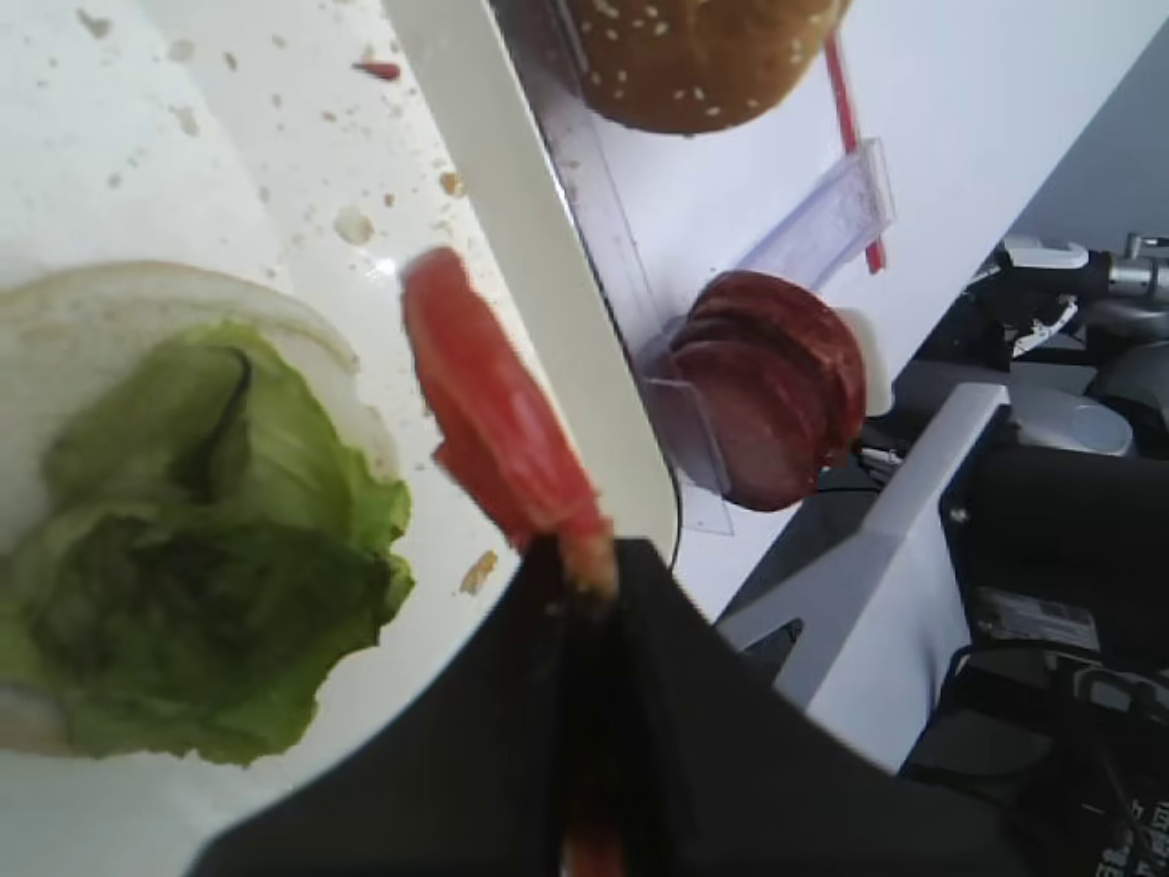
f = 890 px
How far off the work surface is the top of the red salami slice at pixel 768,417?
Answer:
Its top is 6.1 centimetres up.
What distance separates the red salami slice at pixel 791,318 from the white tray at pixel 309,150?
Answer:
The distance is about 13.3 centimetres.
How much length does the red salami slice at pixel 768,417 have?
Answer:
It measures roughly 4.8 centimetres.
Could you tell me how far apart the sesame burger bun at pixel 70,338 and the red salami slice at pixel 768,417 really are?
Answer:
16.0 centimetres
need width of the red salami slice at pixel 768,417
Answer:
I'd put it at 3.0 centimetres.
